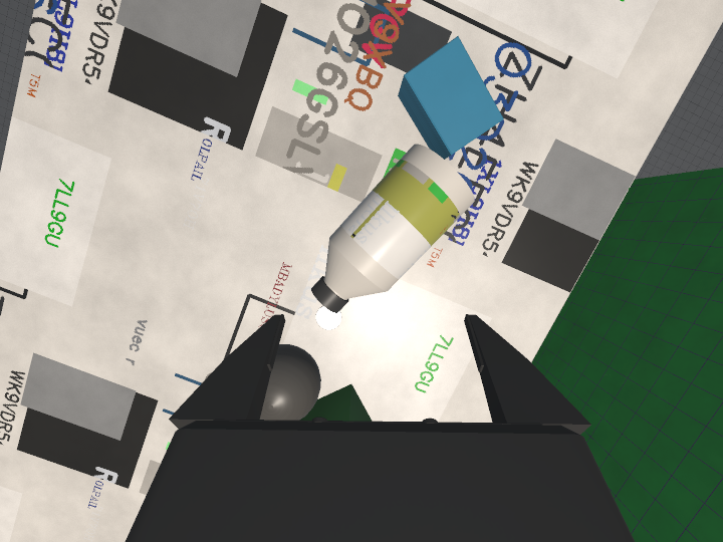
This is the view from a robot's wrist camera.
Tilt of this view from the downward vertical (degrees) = 10
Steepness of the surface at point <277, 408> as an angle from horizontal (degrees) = 8
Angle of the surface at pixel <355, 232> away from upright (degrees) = 51
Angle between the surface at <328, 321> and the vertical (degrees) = 90
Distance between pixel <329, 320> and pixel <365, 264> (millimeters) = 94
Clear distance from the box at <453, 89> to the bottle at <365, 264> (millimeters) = 12
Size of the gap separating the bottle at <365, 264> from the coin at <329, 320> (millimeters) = 19
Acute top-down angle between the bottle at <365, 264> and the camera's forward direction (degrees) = 42
